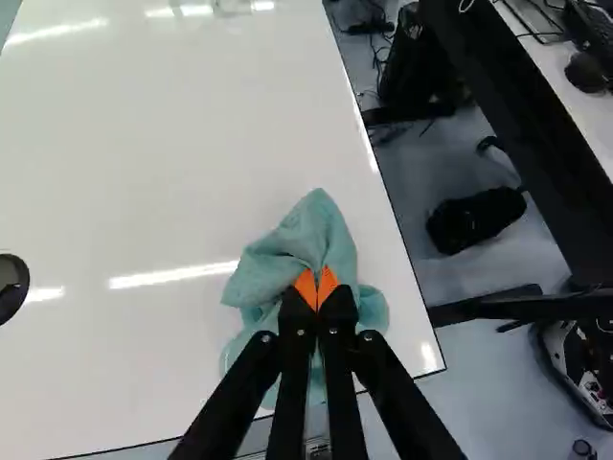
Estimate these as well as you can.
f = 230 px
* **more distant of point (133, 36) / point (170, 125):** point (133, 36)
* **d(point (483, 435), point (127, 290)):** 52.6 inches
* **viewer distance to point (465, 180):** 49.1 inches
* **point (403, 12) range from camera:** 41.1 inches
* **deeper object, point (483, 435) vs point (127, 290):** point (483, 435)
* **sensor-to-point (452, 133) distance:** 52.7 inches
